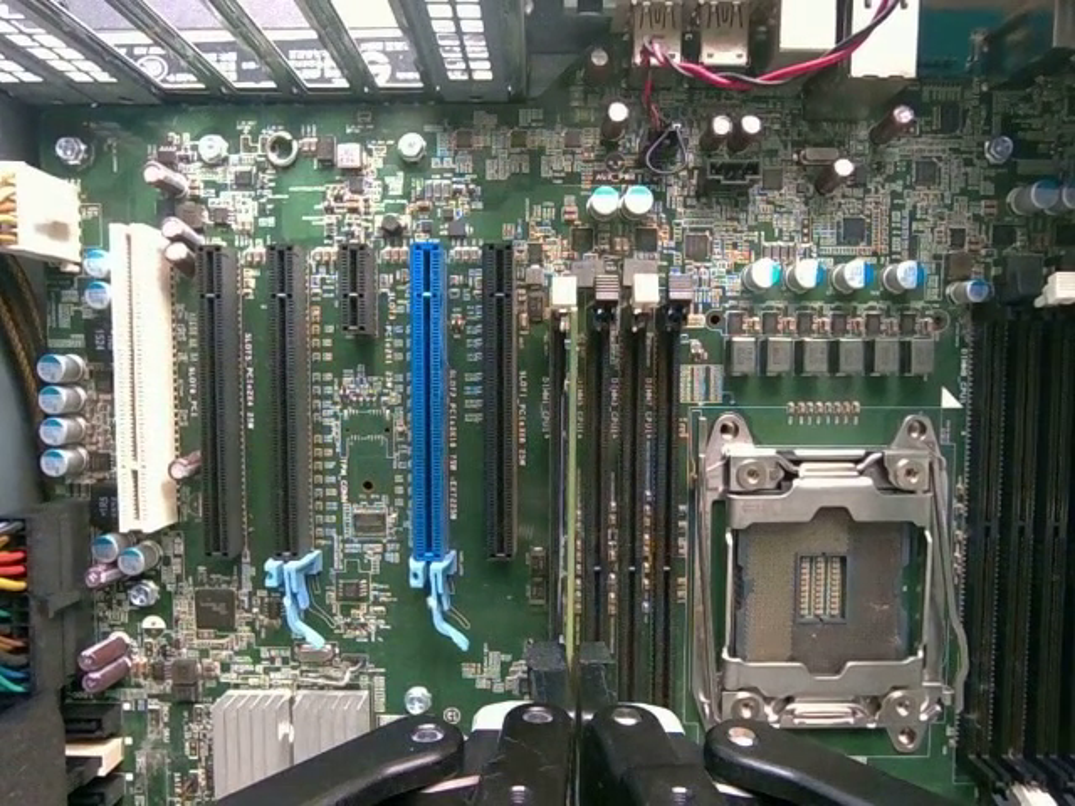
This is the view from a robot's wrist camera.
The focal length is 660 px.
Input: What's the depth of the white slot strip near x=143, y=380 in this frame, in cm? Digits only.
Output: 18.7
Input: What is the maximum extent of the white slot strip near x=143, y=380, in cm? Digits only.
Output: 8.7
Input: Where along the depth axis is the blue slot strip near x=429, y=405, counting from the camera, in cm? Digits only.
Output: 19.3
